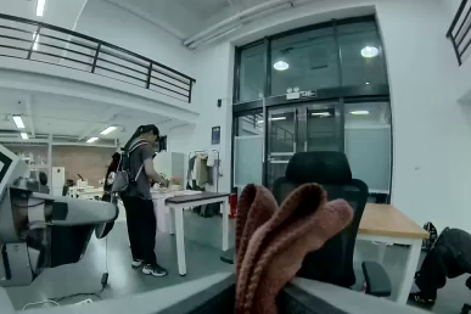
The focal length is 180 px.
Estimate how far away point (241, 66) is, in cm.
420.4
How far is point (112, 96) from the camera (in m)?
2.714
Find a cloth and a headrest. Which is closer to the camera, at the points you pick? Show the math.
Cloth: pixel (274, 239), depth ≈ 8.9 cm
Headrest: pixel (315, 167), depth ≈ 94.3 cm
Comparison: 8.9 < 94.3
Answer: cloth
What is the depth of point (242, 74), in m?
4.198
